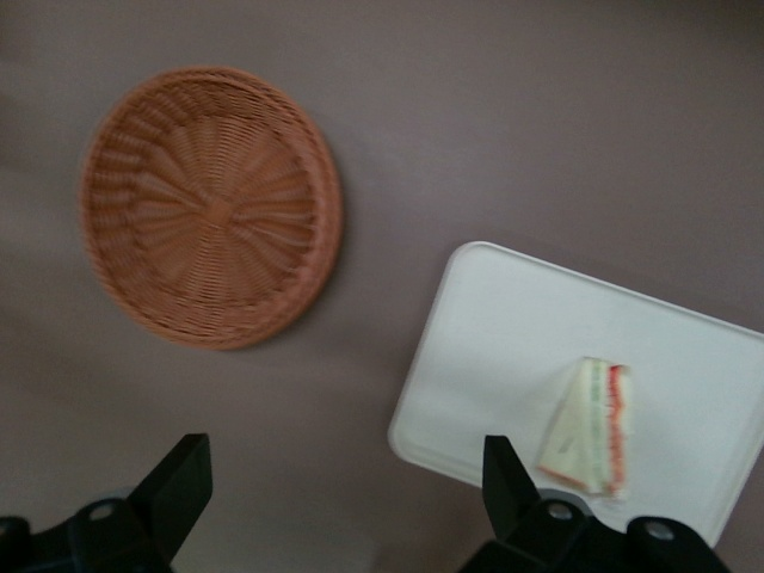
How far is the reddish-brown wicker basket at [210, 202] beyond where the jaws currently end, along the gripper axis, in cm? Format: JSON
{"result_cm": 38.6}

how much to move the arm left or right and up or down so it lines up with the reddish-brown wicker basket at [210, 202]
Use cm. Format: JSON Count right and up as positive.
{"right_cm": -18.5, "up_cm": 9.3}

